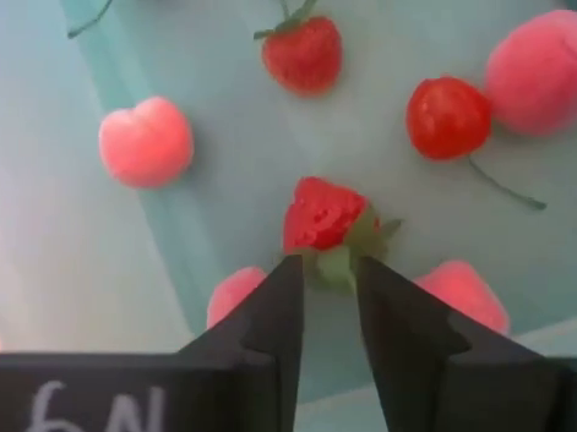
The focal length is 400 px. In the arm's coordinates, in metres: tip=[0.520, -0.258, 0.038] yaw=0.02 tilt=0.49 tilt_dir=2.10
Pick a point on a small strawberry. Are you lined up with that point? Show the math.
Small strawberry: at (320, 217)
Where the gripper would land: (332, 284)
Offset right in the image ≈ -0.004 m
Offset up in the image ≈ 0.020 m
Image right, in the arm's axes = (cos(yaw), sin(yaw)) = (cos(0.02), sin(0.02)) = (1.000, 0.020)
Image up, in the arm's axes = (-sin(yaw), cos(yaw)) = (-0.020, 1.000)
Move = offset right × image right + offset up × image up = -0.004 × (1.000, 0.020) + 0.020 × (-0.020, 1.000) = (-0.004, 0.020) m
Target = tip + move = (0.520, -0.258) + (-0.004, 0.020) = (0.516, -0.238) m
Distance to move = √((-0.004)² + 0.020²) = 0.02040 m
Lined up (within 0.02 m)? 0.02040 ≥ 0.02, so no
